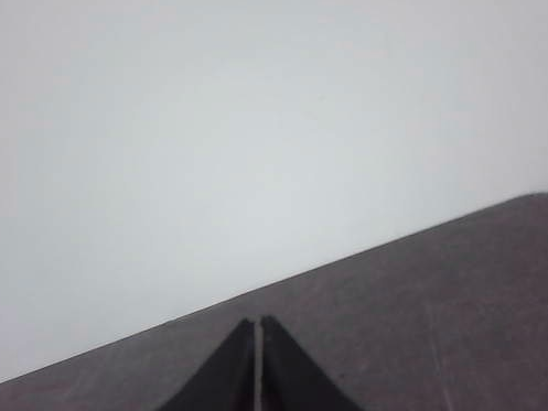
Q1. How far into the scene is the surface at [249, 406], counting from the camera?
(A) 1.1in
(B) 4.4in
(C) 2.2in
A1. (B) 4.4in

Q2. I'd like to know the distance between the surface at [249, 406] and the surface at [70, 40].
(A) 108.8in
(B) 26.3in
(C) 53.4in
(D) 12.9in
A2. (B) 26.3in

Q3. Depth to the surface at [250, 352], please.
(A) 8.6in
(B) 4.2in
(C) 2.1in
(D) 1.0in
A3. (B) 4.2in

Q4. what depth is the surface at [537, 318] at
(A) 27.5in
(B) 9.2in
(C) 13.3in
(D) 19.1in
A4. (D) 19.1in

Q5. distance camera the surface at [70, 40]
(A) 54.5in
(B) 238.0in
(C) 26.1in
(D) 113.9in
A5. (C) 26.1in

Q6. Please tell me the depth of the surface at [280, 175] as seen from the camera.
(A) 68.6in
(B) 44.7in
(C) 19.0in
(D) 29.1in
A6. (D) 29.1in

